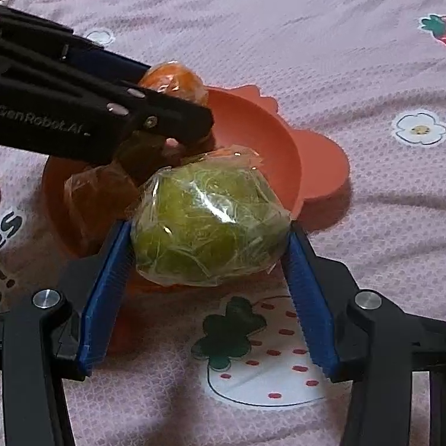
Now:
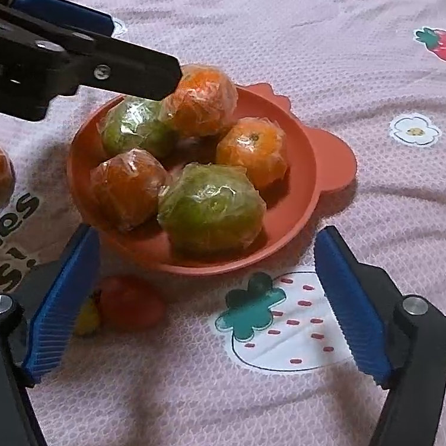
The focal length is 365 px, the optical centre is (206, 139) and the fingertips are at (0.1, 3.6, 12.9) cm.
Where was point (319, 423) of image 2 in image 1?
out of view
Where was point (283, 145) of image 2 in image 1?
[266, 151]
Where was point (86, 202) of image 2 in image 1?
[56, 220]
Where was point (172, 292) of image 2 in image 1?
[146, 315]
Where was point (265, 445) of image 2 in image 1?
out of view
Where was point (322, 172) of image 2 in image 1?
[308, 179]
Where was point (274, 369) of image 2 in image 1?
[250, 404]
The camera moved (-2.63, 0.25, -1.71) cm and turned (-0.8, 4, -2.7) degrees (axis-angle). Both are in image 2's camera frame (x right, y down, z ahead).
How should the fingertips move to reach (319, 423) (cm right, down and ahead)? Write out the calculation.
Match in image 1: out of view, so can't triangulate
Estimated depth ≈ 11.6 cm
Right of the camera ≈ 4.9 cm
Down from the camera ≈ 12.3 cm
Offset = (right, down, depth) - fingertips = (4.9, 12.3, 11.6) - (0.1, 3.6, 12.9) = (4.8, 8.7, -1.3) cm
If I closed now, would that point be between the fingertips? no
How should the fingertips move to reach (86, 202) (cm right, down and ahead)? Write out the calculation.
Match in image 1: (56, 220)
Lens distortion: too large to triangulate
Estimated depth ≈ 19.0 cm
Right of the camera ≈ -6.6 cm
Down from the camera ≈ 3.4 cm
Offset = (right, down, depth) - fingertips = (-6.6, 3.4, 19.0) - (0.1, 3.6, 12.9) = (-6.7, -0.2, 6.1) cm
If I closed now, would that point be between the fingertips? no
